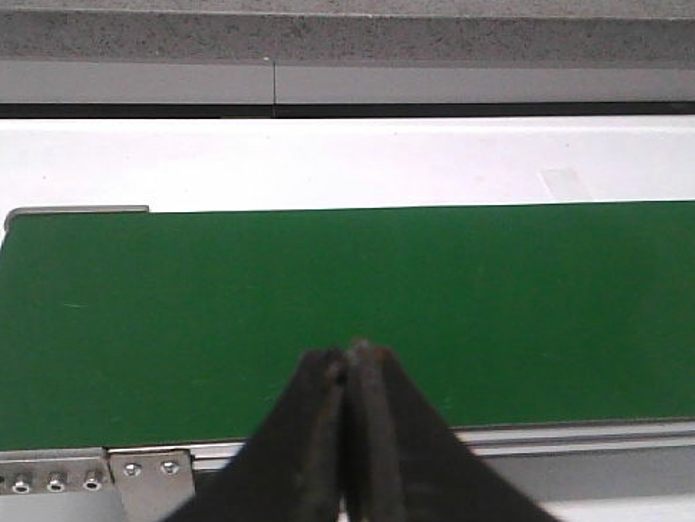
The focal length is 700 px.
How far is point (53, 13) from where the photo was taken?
0.51m

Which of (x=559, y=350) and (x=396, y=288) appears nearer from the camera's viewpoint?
(x=559, y=350)

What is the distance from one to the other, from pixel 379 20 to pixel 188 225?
0.801 ft

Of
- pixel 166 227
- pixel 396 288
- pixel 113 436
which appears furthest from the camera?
pixel 166 227

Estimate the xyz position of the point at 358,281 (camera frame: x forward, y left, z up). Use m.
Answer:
(0.375, -0.006, -0.011)

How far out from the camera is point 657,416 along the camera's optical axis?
0.33 meters

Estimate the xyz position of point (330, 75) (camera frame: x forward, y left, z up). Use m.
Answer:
(0.578, 0.014, 0.154)

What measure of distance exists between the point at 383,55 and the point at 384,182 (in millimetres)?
106

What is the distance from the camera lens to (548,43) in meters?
0.56

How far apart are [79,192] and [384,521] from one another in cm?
48.7

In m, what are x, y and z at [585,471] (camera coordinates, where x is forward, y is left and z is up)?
(0.380, -0.126, -0.111)

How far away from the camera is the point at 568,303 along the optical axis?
37.0 cm

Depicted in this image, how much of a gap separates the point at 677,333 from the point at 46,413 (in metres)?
0.30

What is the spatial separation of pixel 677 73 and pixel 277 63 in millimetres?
339

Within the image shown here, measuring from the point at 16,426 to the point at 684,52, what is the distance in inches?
21.69

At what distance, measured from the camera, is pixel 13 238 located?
0.38 m

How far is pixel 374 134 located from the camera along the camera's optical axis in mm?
587

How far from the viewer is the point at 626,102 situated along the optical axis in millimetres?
618

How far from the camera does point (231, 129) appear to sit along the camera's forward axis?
0.58 m

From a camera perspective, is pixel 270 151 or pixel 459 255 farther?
pixel 270 151

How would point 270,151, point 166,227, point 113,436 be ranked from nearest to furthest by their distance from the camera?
1. point 113,436
2. point 166,227
3. point 270,151

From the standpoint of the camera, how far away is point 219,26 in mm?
530

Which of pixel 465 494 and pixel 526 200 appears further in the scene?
pixel 526 200
